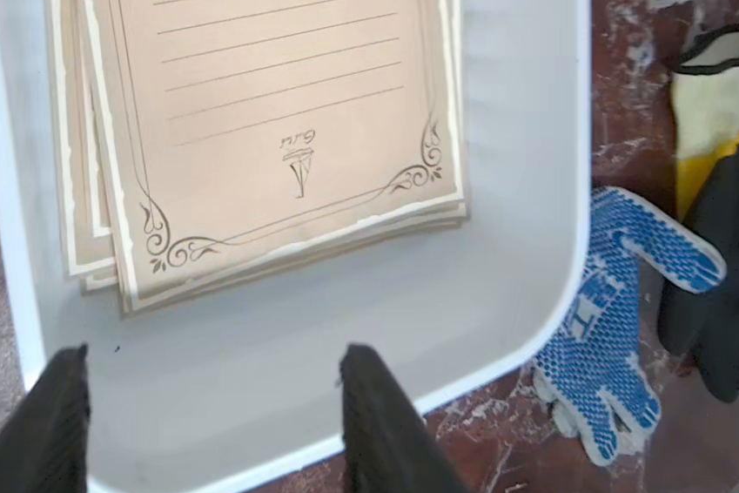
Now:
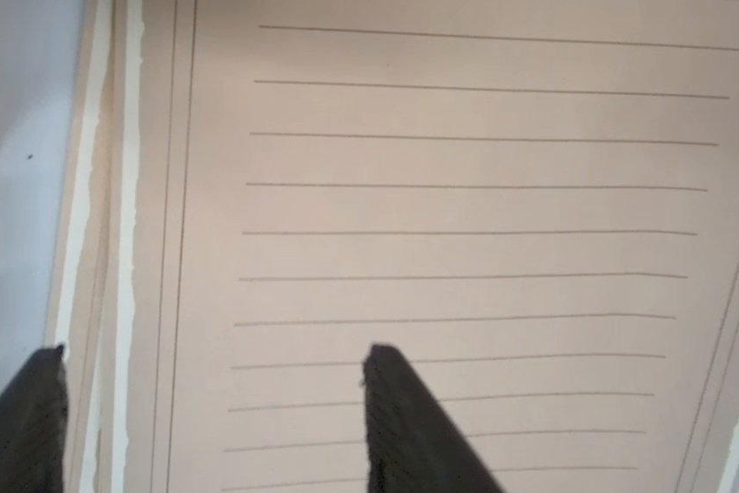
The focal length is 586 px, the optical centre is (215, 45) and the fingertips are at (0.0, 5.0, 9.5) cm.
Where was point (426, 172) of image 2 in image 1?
out of view
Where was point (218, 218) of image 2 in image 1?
out of view
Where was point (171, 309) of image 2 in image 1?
[120, 29]
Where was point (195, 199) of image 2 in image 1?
out of view
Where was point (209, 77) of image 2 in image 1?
out of view
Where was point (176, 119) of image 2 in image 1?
out of view
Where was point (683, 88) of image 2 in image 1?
out of view
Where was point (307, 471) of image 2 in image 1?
[220, 125]
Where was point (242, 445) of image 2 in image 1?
[178, 113]
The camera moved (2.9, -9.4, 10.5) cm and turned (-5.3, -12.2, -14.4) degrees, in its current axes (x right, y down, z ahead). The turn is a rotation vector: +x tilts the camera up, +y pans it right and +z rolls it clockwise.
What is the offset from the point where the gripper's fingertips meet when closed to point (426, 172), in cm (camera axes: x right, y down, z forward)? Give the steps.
In image 1: out of view, so can't triangulate
Depth by eye ~ 14.6 cm
Right of the camera ~ 5.3 cm
Down from the camera ~ 2.9 cm
From the fingertips = (right, down, depth) - fingertips = (5.3, 2.9, 14.6) - (0.0, 5.0, 9.5) = (5.3, -2.1, 5.1) cm
Between the fingers? no
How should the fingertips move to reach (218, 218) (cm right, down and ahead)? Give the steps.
In image 1: out of view, so can't triangulate
Depth by eye ~ 14.2 cm
Right of the camera ~ 0.1 cm
Down from the camera ~ 3.9 cm
From the fingertips = (right, down, depth) - fingertips = (0.1, 3.9, 14.2) - (0.0, 5.0, 9.5) = (0.1, -1.1, 4.7) cm
Between the fingers? no
